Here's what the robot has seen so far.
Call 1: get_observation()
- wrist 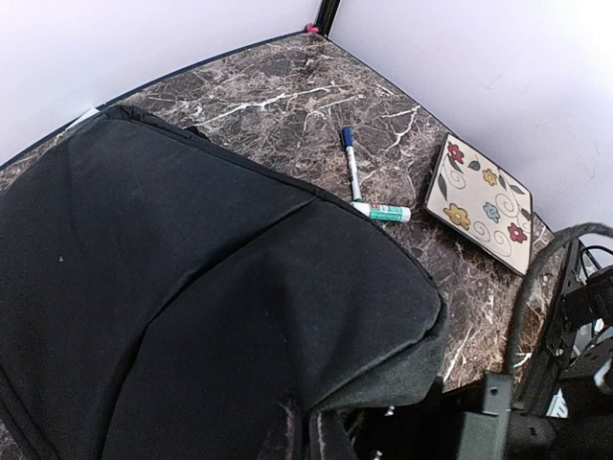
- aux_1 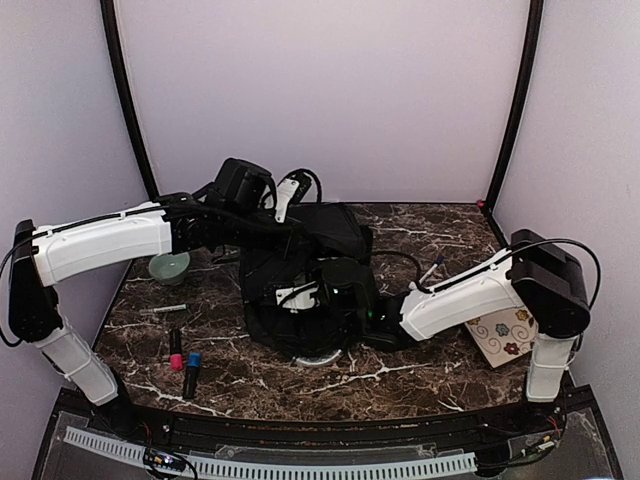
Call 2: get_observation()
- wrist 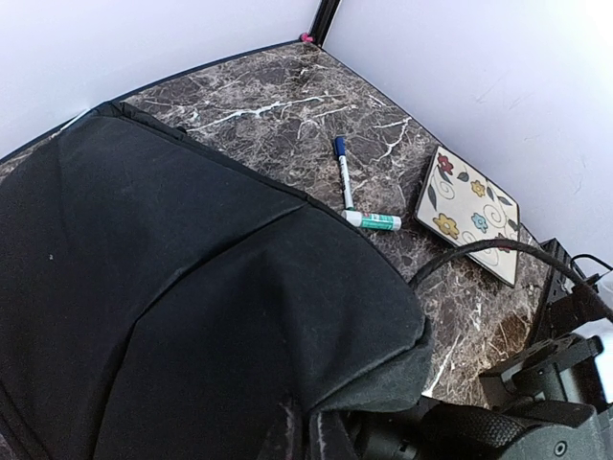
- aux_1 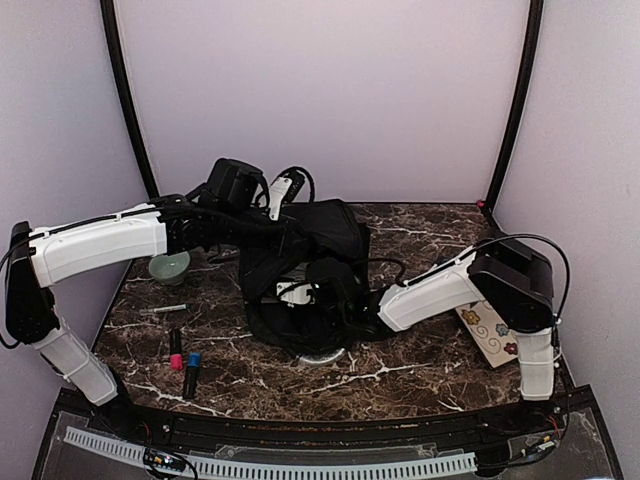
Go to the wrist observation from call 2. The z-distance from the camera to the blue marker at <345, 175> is 45.8 cm.
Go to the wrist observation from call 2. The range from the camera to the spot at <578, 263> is 54.5 cm.
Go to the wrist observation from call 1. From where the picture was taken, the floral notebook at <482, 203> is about 47.6 cm away.
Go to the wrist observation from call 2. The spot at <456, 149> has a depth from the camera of 64.5 cm.
